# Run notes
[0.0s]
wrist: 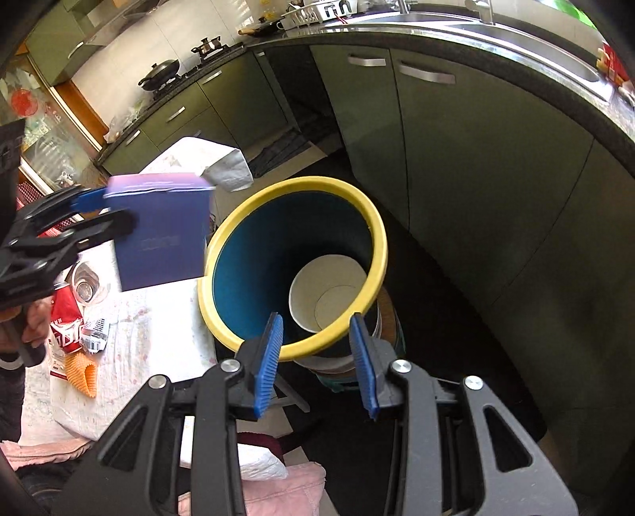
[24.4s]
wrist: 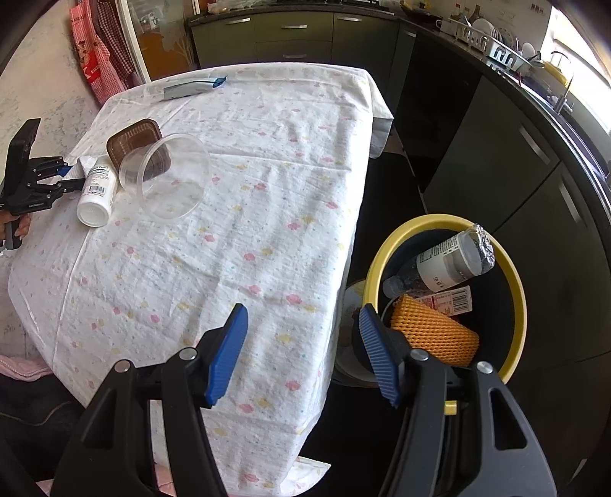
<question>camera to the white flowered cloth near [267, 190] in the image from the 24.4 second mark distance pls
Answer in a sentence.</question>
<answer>It's 20.6 centimeters away.</answer>
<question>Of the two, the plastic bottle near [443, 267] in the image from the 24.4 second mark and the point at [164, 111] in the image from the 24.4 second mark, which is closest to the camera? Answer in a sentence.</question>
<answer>The plastic bottle near [443, 267] in the image from the 24.4 second mark sits closer.</answer>
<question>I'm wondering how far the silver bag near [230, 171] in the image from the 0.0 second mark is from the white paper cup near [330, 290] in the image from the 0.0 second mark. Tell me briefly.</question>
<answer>Around 39.1 centimeters.</answer>
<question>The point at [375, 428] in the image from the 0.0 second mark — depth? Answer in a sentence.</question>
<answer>I'd estimate 63.0 centimeters.</answer>
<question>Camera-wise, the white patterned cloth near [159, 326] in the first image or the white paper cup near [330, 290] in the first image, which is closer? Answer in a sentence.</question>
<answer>The white patterned cloth is closest.</answer>
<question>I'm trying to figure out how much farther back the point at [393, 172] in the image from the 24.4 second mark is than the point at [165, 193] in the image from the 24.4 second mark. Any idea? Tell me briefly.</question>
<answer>About 90.8 centimeters further away.</answer>
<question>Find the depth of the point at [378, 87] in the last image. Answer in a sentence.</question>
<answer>It's about 124.1 centimeters away.</answer>
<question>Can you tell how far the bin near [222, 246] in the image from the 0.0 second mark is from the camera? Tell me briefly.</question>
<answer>Maybe 32.0 centimeters.</answer>
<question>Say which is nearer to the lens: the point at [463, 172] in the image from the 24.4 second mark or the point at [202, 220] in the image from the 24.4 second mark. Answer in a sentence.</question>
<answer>That would be the point at [202, 220] in the image from the 24.4 second mark.</answer>
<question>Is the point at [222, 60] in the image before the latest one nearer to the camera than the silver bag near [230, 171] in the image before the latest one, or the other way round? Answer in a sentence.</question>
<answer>The silver bag near [230, 171] in the image before the latest one is the nearer one.</answer>
